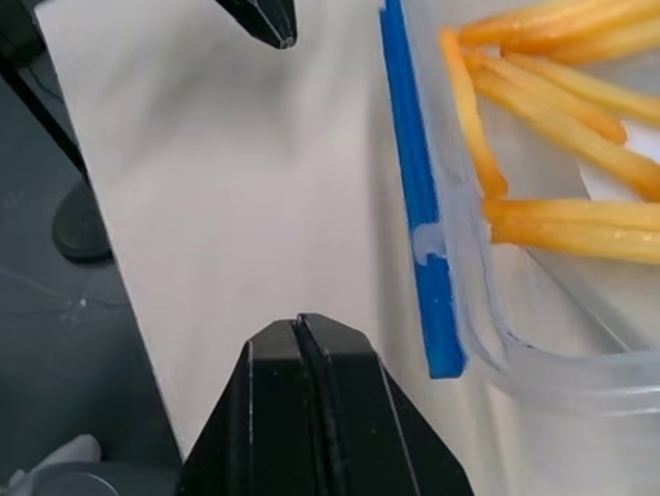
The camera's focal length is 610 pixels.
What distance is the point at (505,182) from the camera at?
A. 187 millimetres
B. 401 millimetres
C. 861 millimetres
A. 187 millimetres
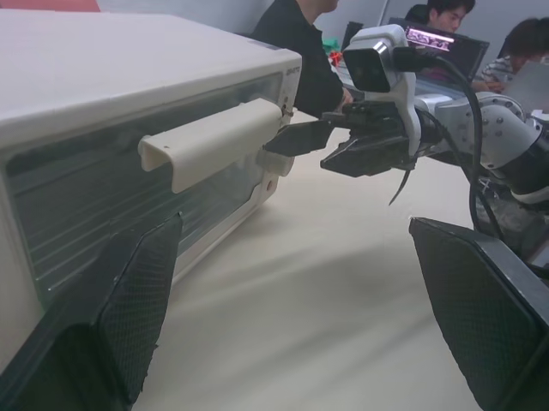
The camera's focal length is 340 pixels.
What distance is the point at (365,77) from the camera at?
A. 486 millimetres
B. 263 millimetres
B. 263 millimetres
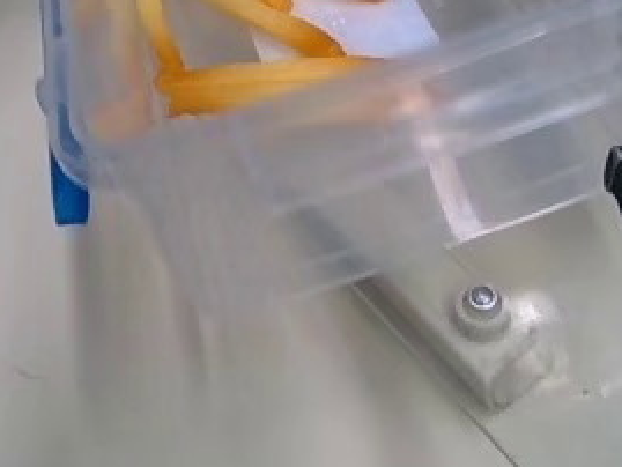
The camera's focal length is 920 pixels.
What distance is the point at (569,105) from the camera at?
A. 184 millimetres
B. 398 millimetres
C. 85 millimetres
A. 184 millimetres
